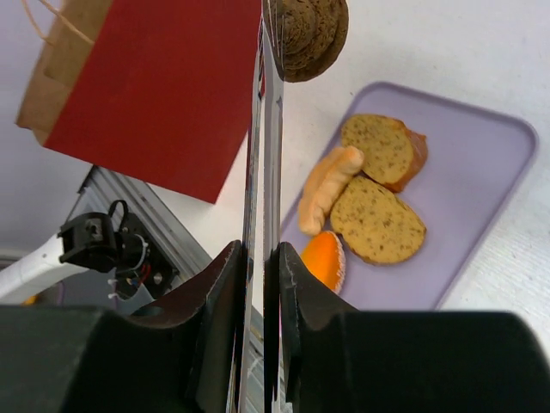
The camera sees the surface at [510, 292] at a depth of 327 millimeters.
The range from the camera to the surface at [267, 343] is 106 millimeters.
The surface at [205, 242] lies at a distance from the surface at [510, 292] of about 422 millimeters.
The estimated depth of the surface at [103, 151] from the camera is 396 millimeters.
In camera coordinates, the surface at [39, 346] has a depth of 32 millimeters.
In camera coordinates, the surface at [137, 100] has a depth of 396 millimeters.
